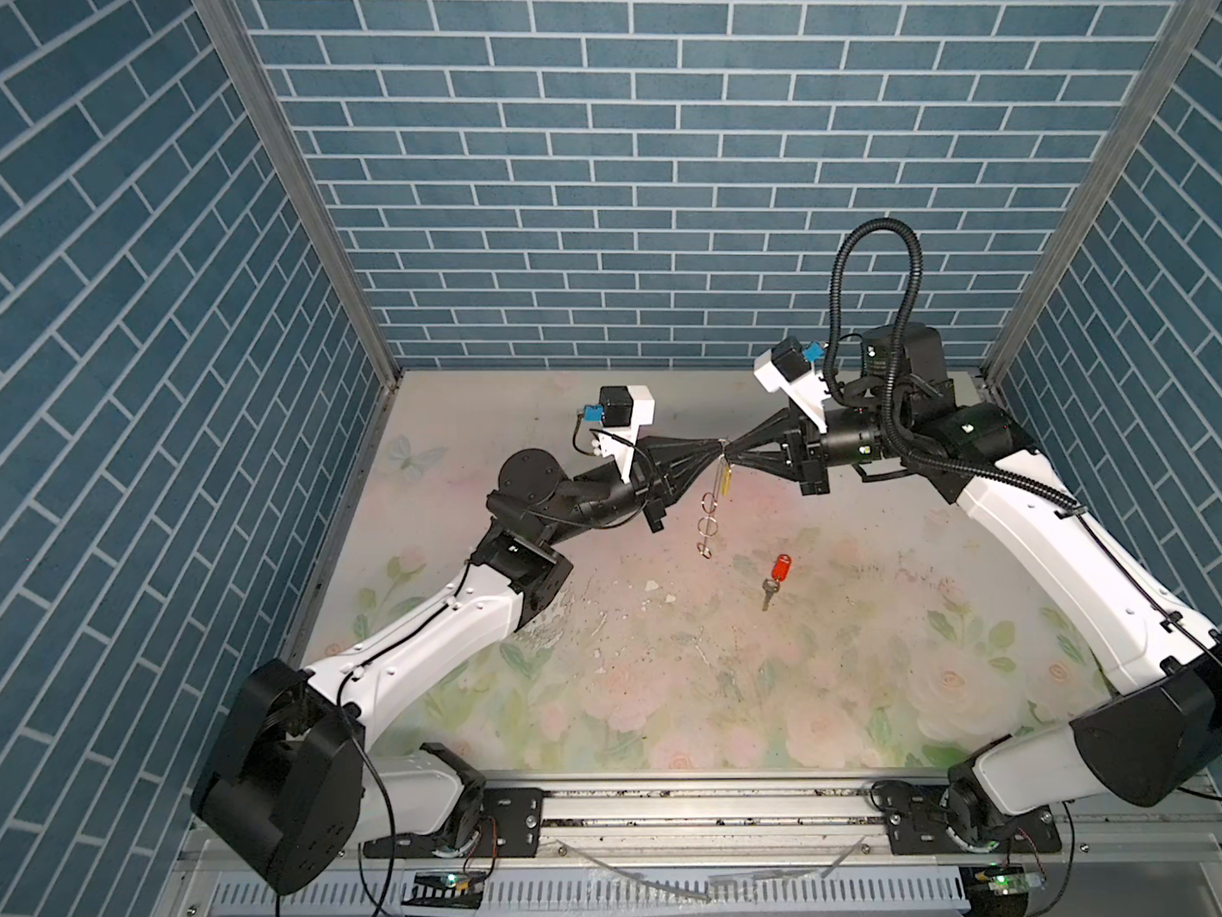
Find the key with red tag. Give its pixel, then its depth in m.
(780, 570), 0.969 m
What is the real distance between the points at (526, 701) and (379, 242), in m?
0.76
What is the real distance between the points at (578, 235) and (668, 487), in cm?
56.1
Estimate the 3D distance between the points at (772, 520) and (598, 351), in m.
0.48
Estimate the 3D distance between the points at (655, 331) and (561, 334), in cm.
18.0
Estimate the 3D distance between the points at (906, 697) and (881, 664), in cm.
5.0
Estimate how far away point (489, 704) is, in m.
0.84
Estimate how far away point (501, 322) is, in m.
1.18
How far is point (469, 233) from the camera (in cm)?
103.8
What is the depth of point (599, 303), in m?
1.15
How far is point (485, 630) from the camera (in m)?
0.55
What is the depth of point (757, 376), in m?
0.60
